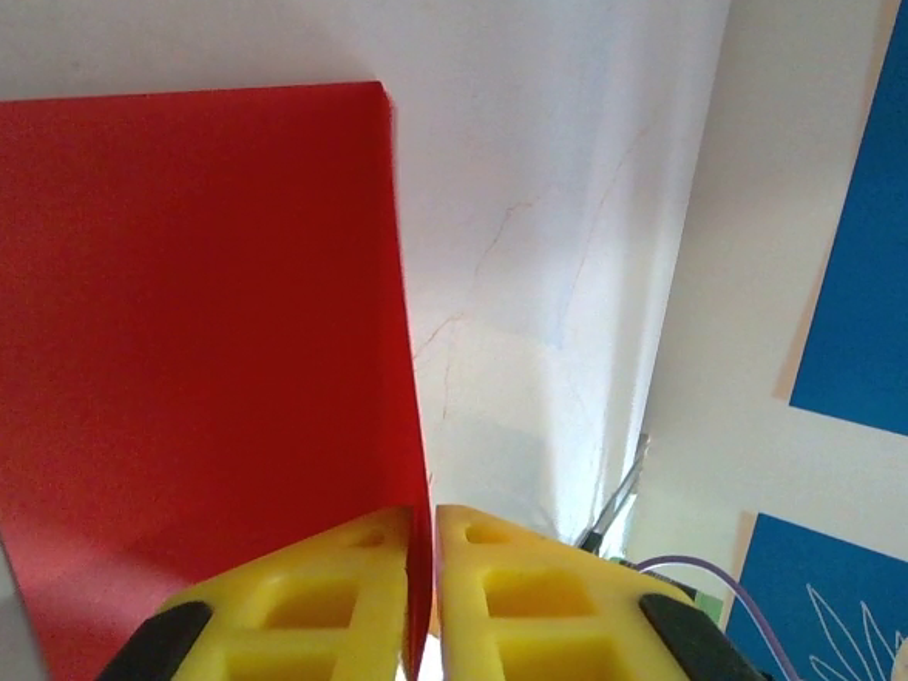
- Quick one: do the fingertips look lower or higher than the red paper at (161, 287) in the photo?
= lower
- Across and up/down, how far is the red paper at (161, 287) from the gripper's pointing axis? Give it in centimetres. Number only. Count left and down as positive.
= (4.4, -3.1)
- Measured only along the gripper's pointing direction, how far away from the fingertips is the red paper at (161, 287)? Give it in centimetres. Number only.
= 2.3
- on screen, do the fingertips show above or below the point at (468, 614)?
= above
